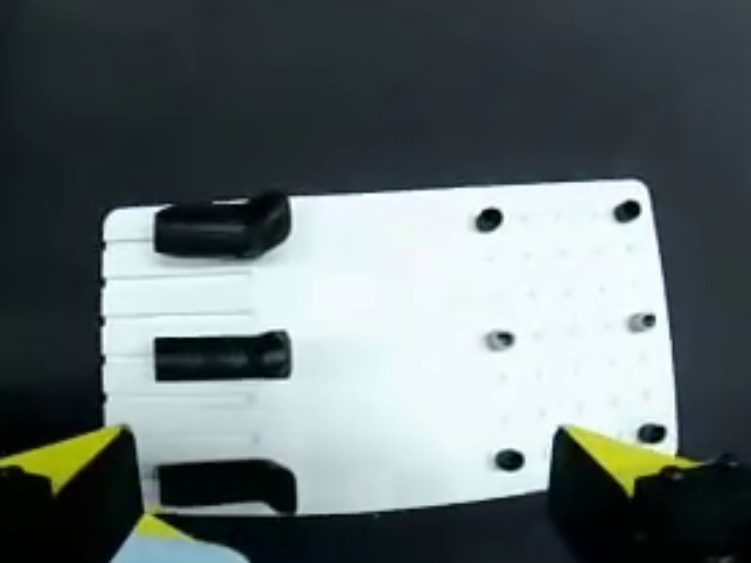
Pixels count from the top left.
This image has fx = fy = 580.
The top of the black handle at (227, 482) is 1.5 in above the tabletop.
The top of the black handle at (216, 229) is 1.7 in above the tabletop.
